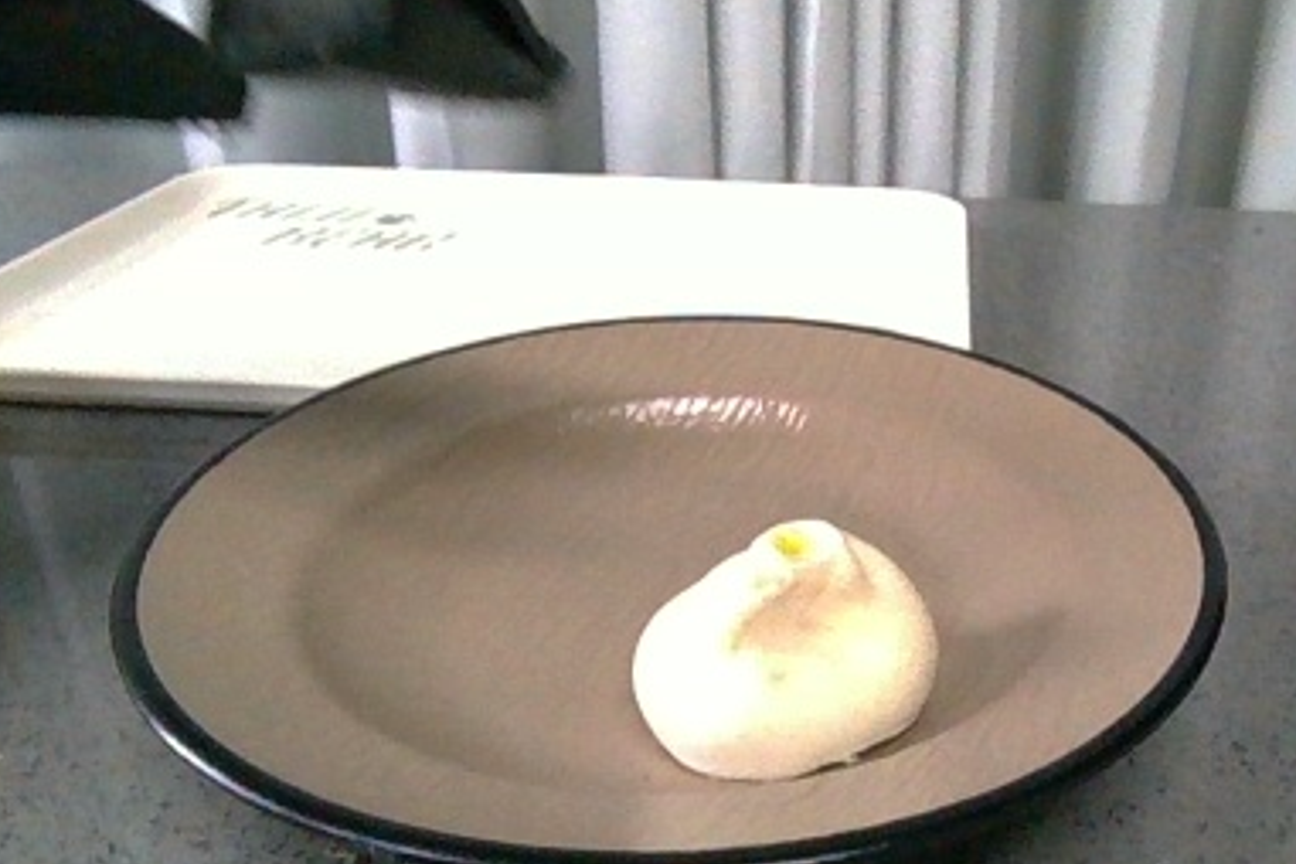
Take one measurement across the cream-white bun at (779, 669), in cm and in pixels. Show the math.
Real span: about 5.5 cm
Edges: (668, 750), (908, 578)
Span in pixels = sqrt((908 - 668)^2 + (750 - 578)^2) = 295 px
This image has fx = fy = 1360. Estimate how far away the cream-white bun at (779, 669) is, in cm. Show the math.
Depth = focal length * real span / span in pixels = 1360 * 5.5 / 295 = 25.4 cm
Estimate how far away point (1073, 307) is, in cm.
57.0
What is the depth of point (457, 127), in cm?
70.0
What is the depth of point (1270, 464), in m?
0.435
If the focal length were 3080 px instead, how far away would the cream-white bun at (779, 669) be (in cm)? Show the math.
Depth = focal length * real span / span in pixels = 3080 * 5.5 / 295 = 57.4 cm
